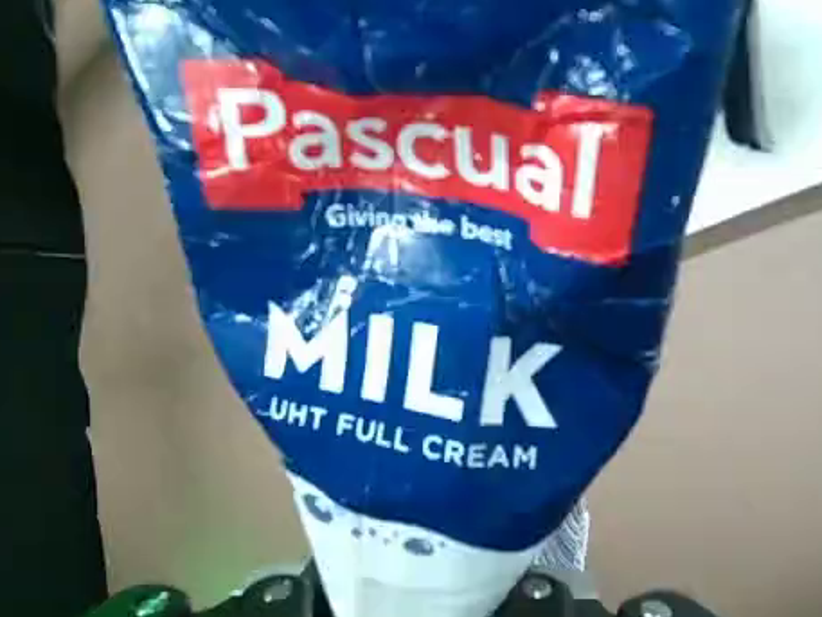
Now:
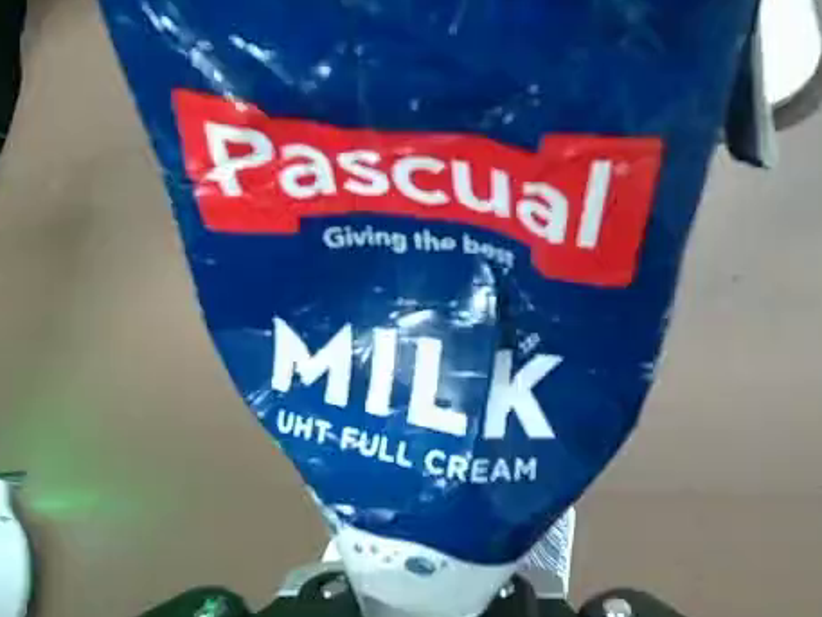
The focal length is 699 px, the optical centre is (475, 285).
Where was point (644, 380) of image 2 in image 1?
on the gripper
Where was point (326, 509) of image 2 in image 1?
moved
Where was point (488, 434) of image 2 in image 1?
moved
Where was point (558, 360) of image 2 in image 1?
moved
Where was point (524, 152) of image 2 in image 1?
moved
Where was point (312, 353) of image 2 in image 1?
moved
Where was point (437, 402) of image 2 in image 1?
moved
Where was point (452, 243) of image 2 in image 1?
moved
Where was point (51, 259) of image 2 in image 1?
[164, 391]
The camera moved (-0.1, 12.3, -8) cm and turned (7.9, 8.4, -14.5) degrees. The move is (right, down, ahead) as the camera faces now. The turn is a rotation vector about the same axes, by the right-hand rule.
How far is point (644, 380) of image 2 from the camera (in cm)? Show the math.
In image 1: it moves with the camera, so can't triangulate
Depth ≈ 7.7 cm
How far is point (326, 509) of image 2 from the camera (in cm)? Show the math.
In image 1: it moved, so can't triangulate
Depth ≈ 8.0 cm
